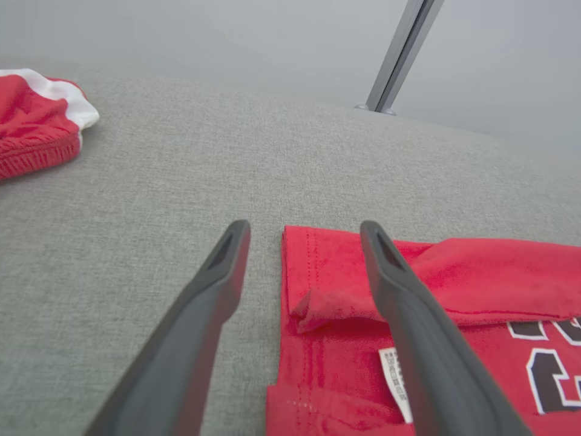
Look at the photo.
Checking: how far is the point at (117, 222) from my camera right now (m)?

The camera is 0.179 meters from the point at (117, 222).

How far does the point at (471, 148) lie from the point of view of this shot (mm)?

Close to 340 millimeters.

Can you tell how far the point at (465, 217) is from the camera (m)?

It's about 0.238 meters away.

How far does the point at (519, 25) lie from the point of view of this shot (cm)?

53.0 centimeters, roughly.

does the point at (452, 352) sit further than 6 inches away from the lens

No.

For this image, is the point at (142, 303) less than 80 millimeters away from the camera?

No.

